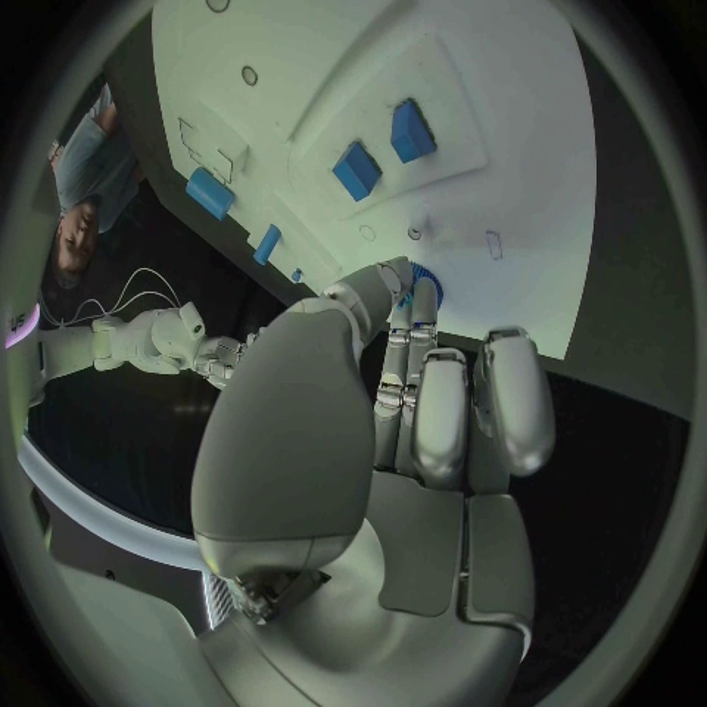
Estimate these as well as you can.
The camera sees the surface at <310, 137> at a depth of 10.1 centimetres.
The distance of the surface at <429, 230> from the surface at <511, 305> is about 8.5 centimetres.
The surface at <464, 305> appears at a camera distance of 17.2 centimetres.
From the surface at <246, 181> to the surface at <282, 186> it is 5.7 centimetres.
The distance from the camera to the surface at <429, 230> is 12.5 centimetres.
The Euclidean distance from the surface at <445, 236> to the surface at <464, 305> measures 7.1 centimetres.
